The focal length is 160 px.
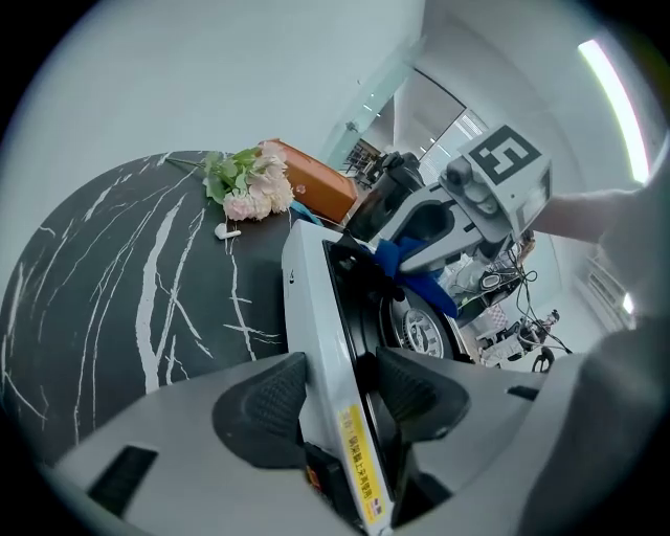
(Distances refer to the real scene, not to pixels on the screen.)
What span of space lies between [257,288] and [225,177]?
187 mm

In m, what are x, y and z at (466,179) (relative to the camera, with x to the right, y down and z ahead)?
(0.128, -0.092, 0.118)

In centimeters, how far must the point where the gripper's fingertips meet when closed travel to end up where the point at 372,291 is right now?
4.6

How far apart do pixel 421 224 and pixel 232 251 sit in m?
0.24

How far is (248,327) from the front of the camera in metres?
0.14

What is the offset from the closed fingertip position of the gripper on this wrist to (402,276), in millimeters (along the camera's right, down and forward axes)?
(65, -47, 60)

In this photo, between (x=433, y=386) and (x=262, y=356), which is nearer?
(x=433, y=386)

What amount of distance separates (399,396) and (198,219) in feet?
0.94

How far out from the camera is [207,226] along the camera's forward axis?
0.582 ft

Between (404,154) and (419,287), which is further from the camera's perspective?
(404,154)

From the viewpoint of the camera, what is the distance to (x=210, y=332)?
11.9cm

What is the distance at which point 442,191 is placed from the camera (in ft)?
0.51

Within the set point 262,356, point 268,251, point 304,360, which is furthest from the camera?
point 268,251

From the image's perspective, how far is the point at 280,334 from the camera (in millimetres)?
156

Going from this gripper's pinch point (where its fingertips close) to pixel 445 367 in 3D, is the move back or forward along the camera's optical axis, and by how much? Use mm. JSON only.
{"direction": "back", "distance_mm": 55}

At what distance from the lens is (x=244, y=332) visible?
137 millimetres

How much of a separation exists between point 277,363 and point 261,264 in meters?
0.15

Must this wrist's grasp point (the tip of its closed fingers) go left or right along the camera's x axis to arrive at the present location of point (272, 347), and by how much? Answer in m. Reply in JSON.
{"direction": "left", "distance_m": 0.073}

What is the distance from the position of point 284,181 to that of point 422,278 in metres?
0.26

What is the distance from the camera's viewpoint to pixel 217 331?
0.402ft

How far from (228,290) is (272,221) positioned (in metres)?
0.15

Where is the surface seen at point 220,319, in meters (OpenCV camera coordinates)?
(-0.114, 0.047, 0.130)

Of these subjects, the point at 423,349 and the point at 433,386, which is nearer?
the point at 433,386

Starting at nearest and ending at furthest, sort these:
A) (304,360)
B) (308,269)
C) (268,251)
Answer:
(304,360) < (308,269) < (268,251)

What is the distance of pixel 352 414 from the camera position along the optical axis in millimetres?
79

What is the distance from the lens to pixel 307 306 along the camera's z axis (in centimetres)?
10.3

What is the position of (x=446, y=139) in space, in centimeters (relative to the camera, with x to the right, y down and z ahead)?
(157.1, -190.5, 161.5)
